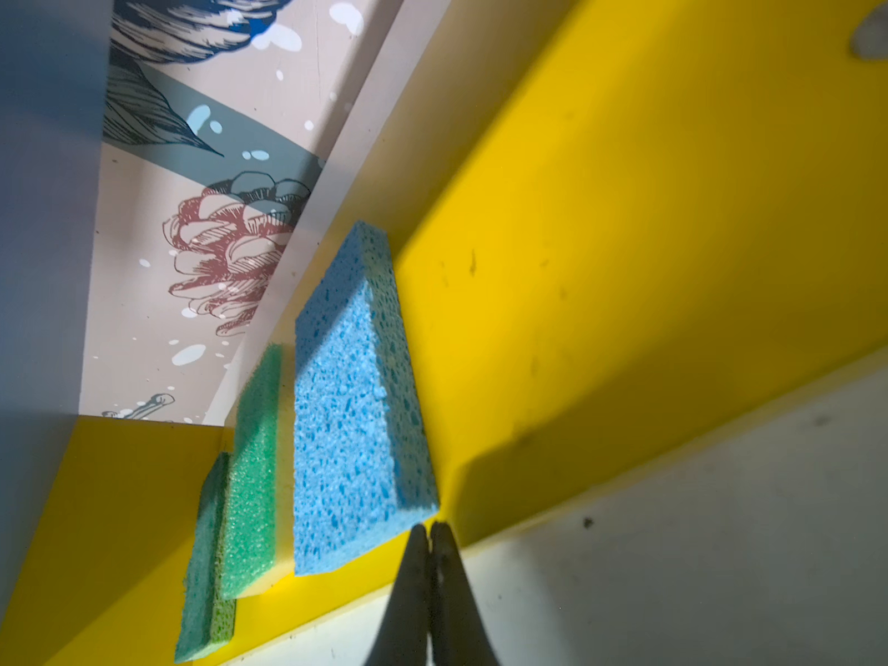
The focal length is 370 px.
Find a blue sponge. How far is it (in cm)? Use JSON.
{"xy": [367, 493], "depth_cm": 11.0}
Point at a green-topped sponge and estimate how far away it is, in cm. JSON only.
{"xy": [207, 622], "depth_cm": 23.0}
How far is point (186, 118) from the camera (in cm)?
33.9
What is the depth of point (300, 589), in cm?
17.5
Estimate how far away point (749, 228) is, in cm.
6.5
